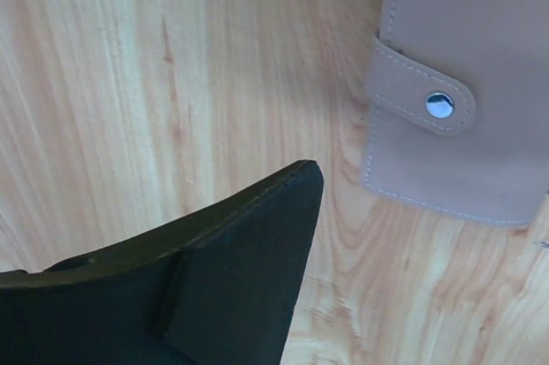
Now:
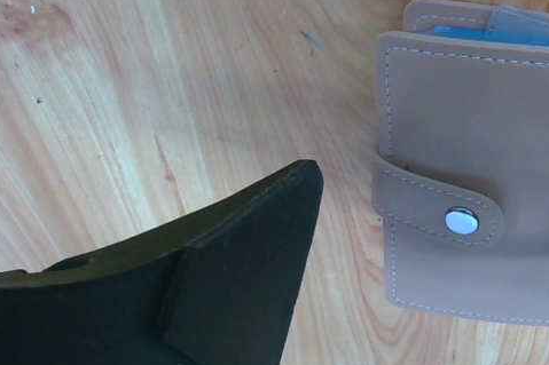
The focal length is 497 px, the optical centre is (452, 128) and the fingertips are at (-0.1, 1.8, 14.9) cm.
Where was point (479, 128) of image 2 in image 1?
[468, 22]
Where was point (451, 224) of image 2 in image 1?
[430, 108]
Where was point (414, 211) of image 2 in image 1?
[400, 92]
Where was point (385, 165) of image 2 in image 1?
[382, 47]
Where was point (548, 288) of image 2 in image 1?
[502, 189]
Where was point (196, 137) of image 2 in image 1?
[203, 20]
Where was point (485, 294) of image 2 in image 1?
[450, 185]
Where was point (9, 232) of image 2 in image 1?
out of view
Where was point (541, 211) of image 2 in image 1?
[509, 107]
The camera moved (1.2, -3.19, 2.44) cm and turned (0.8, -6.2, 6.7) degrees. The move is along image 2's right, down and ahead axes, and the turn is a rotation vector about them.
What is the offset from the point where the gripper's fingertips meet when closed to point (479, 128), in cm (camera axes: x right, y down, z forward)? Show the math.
Match in image 1: (468, 22)
Lens distortion: small
Corrected for the turn = (468, 22) rotated by (-0.8, 6.2, -6.7) degrees = (510, 24)
Disparity in y = 24 − 128 = -104 px
Pixels from centre = 24 − 128 = -104 px
Depth = (focal length × move down − pixels from centre × move ahead) ÷ disparity = (497 × (-3.19) − (-104) × 2.44) ÷ (-104) = (-1585.43 − (-253.76)) ÷ (-104) = -1331.67 ÷ (-104) = 12.8 cm
Right of the camera = (x − centre x) × depth ÷ focal length = (479 − 452) × 12.8 ÷ 497 = 0.7 cm
Down from the camera = (y − centre y) × depth ÷ focal length = (128 − 128) × 12.8 ÷ 497 = 0.0 cm
Offset = (right, down, depth) − fingertips = (0.7, 0.0, 12.8) − (-0.1, 1.8, 14.9) = (0.8, -1.8, -2.1) cm
If I closed now, would that point be between the fingertips? no
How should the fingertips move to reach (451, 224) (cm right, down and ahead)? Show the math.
Match in image 1: (430, 108)
Lens distortion: small
Corrected for the turn = (430, 108) rotated by (-0.8, 6.2, -6.7) degrees = (482, 114)
Disparity in y = 114 − 224 = -110 px
Pixels from centre = 114 − 128 = -14 px
Depth = (focal length × move down − pixels from centre × move ahead) ÷ disparity = (497 × (-3.19) − (-14) × 2.44) ÷ (-110) = (-1585.43 − (-34.16)) ÷ (-110) = -1551.27 ÷ (-110) = 14.1 cm
Right of the camera = (x − centre x) × depth ÷ focal length = (451 − 452) × 14.1 ÷ 497 = 0.0 cm
Down from the camera = (y − centre y) × depth ÷ focal length = (224 − 128) × 14.1 ÷ 497 = 2.7 cm
Offset = (right, down, depth) − fingertips = (0.0, 2.7, 14.1) − (-0.1, 1.8, 14.9) = (0.1, 0.9, -0.8) cm
If I closed now, would that point be between the fingertips? yes
